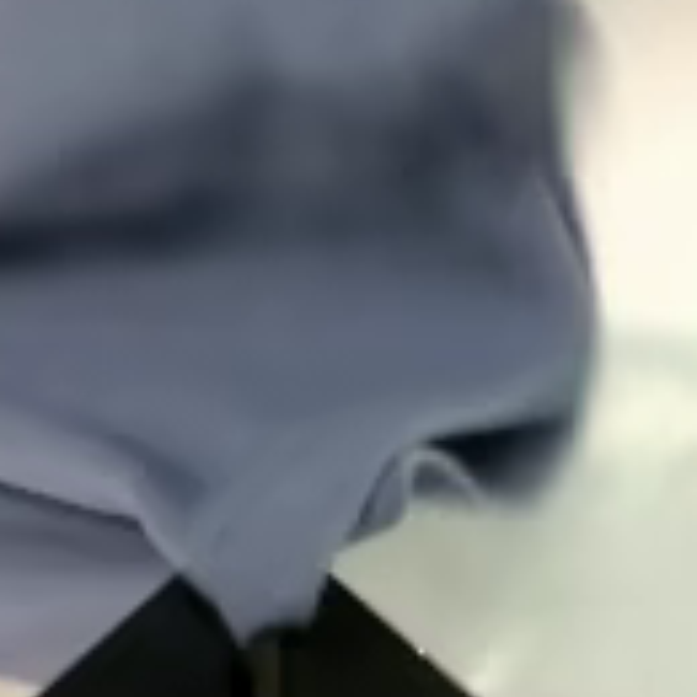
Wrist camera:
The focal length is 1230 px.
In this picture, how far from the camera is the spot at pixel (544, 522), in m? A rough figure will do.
0.25 meters
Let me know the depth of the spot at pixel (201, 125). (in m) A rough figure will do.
0.24 meters
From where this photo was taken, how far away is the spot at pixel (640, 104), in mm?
209 millimeters
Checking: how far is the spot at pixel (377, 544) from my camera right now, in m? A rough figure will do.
0.27 meters
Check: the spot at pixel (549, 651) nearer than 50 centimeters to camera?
yes
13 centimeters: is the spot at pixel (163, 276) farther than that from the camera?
yes
